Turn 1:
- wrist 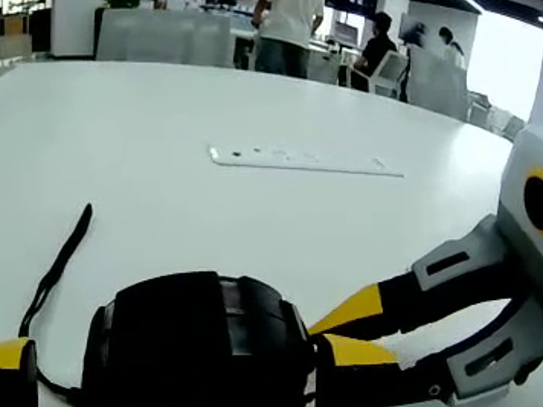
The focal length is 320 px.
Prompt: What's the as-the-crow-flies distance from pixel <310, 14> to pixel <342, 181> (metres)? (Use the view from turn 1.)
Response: 2.610 meters

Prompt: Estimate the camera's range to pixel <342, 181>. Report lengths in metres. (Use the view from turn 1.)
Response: 0.393 meters

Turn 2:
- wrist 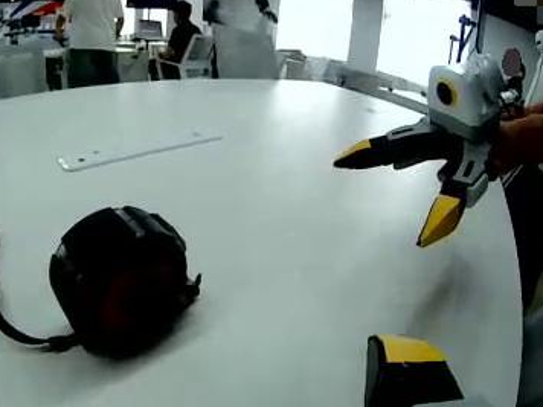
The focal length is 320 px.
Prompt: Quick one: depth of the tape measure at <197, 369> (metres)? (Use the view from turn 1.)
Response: 0.077 meters

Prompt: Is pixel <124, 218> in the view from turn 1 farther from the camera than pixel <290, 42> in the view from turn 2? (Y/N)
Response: N

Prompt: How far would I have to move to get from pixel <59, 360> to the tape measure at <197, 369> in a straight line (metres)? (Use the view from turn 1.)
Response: 0.112 meters

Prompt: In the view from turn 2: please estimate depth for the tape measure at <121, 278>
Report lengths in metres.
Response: 0.154 meters

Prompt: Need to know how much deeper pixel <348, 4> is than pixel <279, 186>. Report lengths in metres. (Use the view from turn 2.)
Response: 4.612 meters

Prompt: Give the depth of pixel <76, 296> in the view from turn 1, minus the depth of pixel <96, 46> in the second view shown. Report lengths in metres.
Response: -2.045 meters

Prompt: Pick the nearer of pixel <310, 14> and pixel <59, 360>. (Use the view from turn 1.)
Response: pixel <59, 360>

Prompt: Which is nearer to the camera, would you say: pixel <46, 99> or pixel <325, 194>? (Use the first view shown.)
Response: pixel <325, 194>

